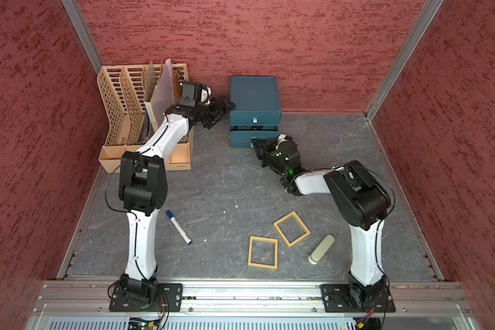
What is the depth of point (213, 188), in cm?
98.9
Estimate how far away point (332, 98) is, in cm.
120.6
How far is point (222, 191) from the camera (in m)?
0.978
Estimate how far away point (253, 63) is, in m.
1.062
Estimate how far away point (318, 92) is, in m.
1.183
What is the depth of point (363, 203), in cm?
54.8
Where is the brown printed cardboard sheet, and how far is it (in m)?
(151, 76), 0.986 m
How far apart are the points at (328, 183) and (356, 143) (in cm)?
62.2
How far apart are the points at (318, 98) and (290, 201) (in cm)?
52.3
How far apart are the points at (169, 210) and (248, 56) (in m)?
0.659
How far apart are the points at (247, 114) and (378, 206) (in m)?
0.520
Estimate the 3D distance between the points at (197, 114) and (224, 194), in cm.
34.4
